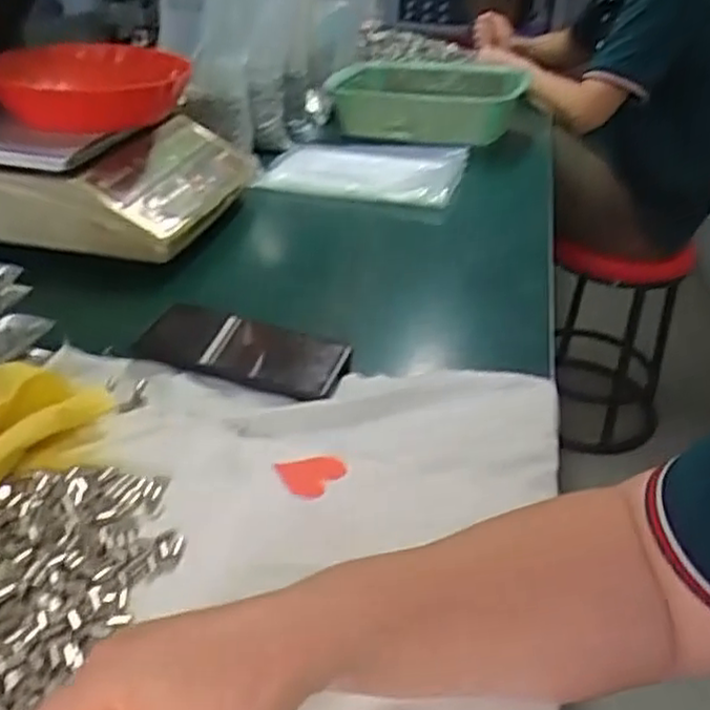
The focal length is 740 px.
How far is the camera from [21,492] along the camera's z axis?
44.9cm

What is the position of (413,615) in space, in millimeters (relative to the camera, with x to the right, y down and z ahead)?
(24, 110, 310)

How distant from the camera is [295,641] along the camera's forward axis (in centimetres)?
28.7

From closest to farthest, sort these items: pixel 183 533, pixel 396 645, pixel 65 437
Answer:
pixel 396 645, pixel 183 533, pixel 65 437

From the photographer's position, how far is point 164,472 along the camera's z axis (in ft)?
1.584

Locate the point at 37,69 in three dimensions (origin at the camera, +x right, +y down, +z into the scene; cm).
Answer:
(-35.5, -31.9, 82.5)

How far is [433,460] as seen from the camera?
1.651 ft

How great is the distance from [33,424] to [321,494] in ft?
0.615

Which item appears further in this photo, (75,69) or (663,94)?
(663,94)

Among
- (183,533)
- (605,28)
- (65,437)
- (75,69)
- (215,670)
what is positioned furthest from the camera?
(605,28)

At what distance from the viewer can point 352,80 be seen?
3.770 ft

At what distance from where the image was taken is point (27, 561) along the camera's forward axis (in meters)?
0.398

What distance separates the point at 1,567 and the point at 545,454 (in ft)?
1.128

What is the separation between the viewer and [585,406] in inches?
62.43

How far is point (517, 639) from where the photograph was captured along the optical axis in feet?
1.067

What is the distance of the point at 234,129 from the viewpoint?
94.4 centimetres

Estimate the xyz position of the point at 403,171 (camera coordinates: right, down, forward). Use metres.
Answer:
(0.063, -0.236, 0.951)

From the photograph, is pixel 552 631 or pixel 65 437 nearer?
pixel 552 631

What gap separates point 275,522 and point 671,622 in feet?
0.742

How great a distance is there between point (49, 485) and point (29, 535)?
4.3cm

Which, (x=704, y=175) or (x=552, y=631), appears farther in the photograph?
(x=704, y=175)

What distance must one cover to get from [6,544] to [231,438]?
154 mm

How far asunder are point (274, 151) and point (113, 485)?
702mm
